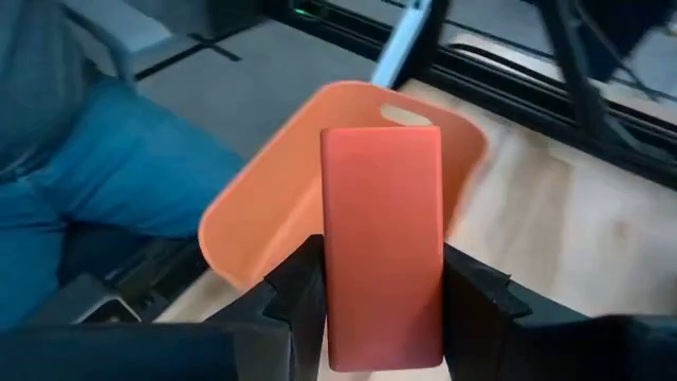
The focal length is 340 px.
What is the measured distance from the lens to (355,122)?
11.85 inches

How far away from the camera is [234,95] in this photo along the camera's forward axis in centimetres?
141.8

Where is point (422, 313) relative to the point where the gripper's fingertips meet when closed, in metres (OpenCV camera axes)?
(0.009, 0.011, -0.026)

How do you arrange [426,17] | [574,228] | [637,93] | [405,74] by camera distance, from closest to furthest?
[574,228] < [426,17] < [405,74] < [637,93]

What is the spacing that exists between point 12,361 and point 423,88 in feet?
1.462

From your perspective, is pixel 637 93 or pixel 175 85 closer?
pixel 637 93

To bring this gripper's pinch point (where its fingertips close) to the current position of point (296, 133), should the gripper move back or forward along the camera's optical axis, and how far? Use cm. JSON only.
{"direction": "forward", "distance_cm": 14.4}

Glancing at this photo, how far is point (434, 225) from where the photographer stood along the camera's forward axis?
0.083 metres

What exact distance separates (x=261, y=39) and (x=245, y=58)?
0.195 metres

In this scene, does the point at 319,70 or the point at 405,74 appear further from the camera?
the point at 319,70

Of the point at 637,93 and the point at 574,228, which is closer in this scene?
the point at 574,228

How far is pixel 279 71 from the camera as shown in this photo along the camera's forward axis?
155.3 centimetres

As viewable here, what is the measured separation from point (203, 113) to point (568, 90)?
1272 millimetres

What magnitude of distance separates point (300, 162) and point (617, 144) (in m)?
0.345

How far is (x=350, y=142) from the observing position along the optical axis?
0.268 feet

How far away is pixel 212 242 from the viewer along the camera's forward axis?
19.1cm

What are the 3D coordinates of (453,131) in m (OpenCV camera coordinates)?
(0.091, -0.051, 0.285)

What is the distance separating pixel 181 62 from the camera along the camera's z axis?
1540mm

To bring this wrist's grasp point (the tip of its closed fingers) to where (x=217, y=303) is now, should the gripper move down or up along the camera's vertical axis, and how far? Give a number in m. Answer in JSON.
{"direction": "down", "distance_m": 0.060}

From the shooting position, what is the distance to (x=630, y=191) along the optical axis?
35.2 centimetres

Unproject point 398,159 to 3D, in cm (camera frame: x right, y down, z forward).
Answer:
(1.3, -0.8, 8.2)

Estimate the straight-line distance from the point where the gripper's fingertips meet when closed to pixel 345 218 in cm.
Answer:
3.1

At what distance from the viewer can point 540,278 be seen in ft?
0.907

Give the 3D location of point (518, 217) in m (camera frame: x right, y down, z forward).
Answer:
(0.162, 0.023, 0.316)

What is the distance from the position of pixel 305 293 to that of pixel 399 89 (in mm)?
389

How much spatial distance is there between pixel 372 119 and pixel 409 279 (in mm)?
234

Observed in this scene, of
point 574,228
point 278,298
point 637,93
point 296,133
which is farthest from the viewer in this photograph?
point 637,93
